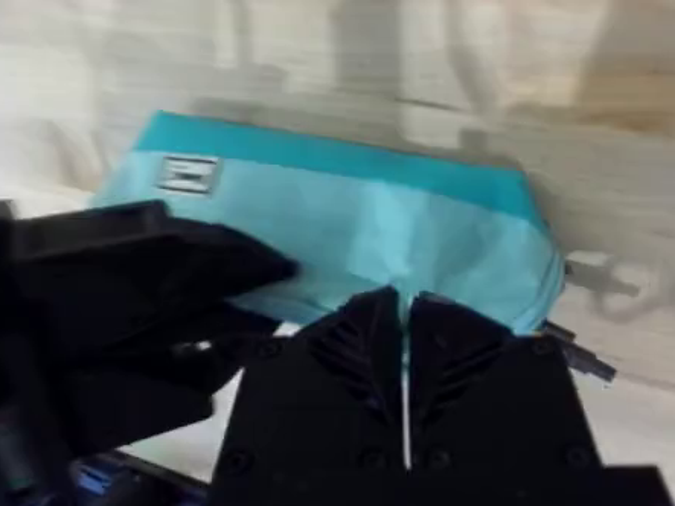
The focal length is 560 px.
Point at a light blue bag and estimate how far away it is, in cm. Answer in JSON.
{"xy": [416, 223], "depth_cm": 24.0}
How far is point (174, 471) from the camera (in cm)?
52.7
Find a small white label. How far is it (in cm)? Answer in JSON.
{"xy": [189, 169], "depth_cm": 27.1}
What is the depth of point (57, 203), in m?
0.390
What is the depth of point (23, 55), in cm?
33.2
